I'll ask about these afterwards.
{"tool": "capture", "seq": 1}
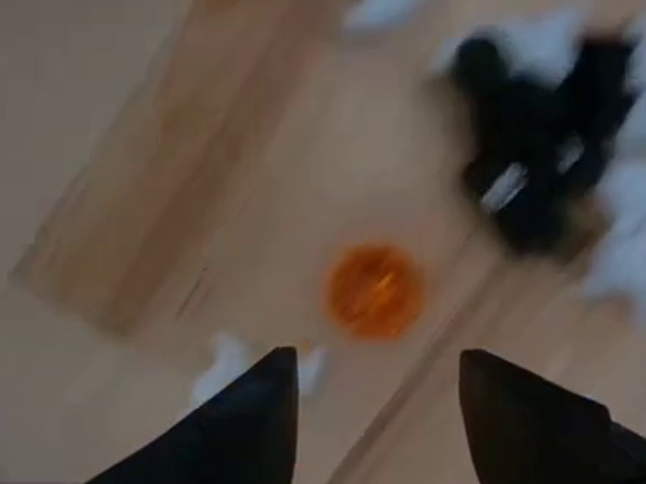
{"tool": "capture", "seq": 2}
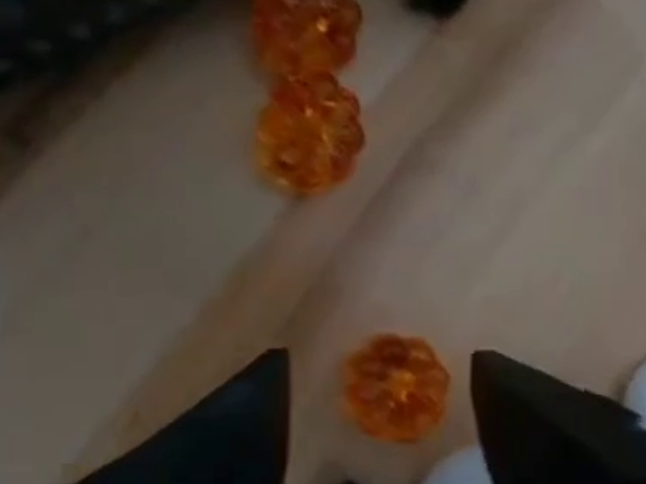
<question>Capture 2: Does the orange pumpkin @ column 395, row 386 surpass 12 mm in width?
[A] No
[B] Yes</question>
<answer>B</answer>
